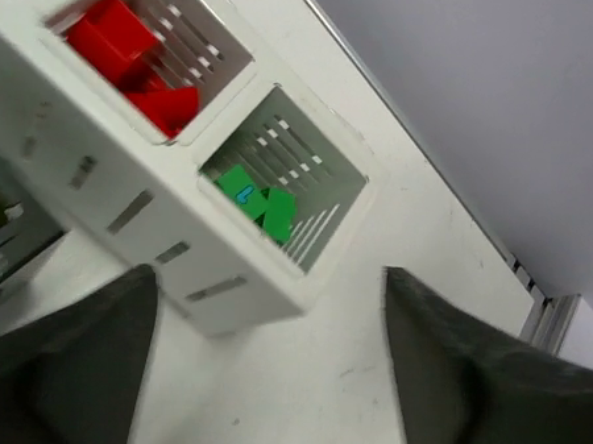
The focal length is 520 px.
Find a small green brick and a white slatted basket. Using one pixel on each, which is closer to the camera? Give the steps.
Small green brick: pixel (237, 185), depth ≈ 29.8 cm
White slatted basket: pixel (137, 187), depth ≈ 24.7 cm
Comparison: 24.7 < 29.8
Answer: white slatted basket
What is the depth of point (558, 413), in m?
0.05
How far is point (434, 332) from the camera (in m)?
0.10
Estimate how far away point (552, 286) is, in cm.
61.2
